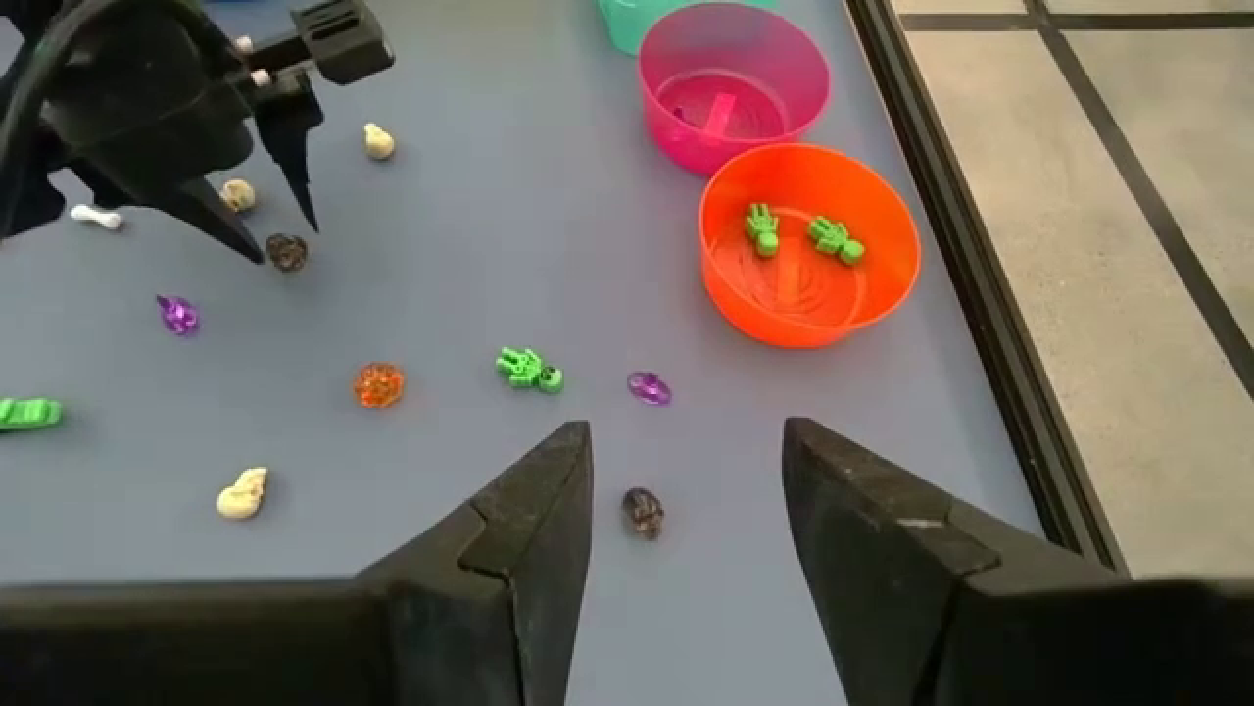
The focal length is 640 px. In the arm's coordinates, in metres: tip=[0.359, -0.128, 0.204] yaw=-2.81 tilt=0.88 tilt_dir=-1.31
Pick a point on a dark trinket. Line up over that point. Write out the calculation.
Dark trinket: at (641, 514)
Where the gripper would land: (612, 612)
Error right in the picture ~ 0.012 m
Error up in the picture ~ 0.041 m
Picture right, in the arm's axes = (cos(yaw), sin(yaw)) = (cos(-2.81), sin(-2.81)) = (-0.946, -0.326)
Picture up, in the arm's axes = (-sin(yaw), cos(yaw)) = (0.326, -0.946)
Move = error right * picture right + error up * picture up = 0.012 * (-0.946, -0.326) + 0.041 * (0.326, -0.946) = (0.002, -0.043) m
New position = tip + move = (0.359, -0.128) + (0.002, -0.043) = (0.361, -0.171) m
Distance to move = sqrt(0.002**2 + (-0.043)**2) = 0.043 m
Lined up before moving (within 0.02 m)? 0.043 >= 0.02, so no
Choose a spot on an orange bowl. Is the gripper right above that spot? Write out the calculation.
Orange bowl: at (882, 277)
Where the gripper would land: (612, 612)
Error right in the picture ~ 0.147 m
Error up in the picture ~ 0.173 m
Picture right, in the arm's axes = (cos(yaw), sin(yaw)) = (cos(-2.81), sin(-2.81)) = (-0.946, -0.326)
Picture up, in the arm's axes = (-sin(yaw), cos(yaw)) = (0.326, -0.946)
Move = error right * picture right + error up * picture up = 0.147 * (-0.946, -0.326) + 0.173 * (0.326, -0.946) = (-0.083, -0.212) m
New position = tip + move = (0.359, -0.128) + (-0.083, -0.212) = (0.276, -0.340) m
Distance to move = sqrt((-0.083)**2 + (-0.212)**2) = 0.228 m
Lined up (within 0.02 m)? 0.228 >= 0.02, so no
